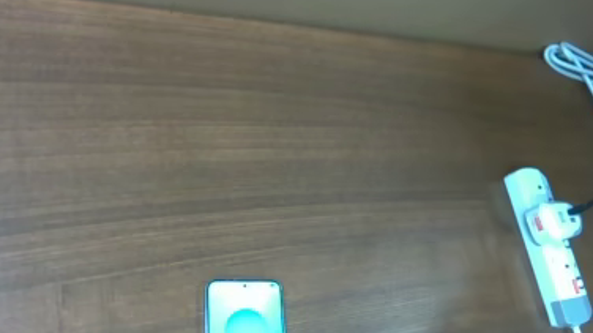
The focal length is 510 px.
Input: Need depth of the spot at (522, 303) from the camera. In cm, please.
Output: 58 centimetres
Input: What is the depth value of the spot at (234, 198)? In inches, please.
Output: 20 inches
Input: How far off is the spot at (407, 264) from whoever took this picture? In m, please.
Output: 0.54 metres
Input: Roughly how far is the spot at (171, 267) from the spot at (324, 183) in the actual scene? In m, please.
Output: 0.18 metres
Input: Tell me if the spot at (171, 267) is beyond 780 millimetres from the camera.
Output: No
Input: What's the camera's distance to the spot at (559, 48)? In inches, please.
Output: 32 inches
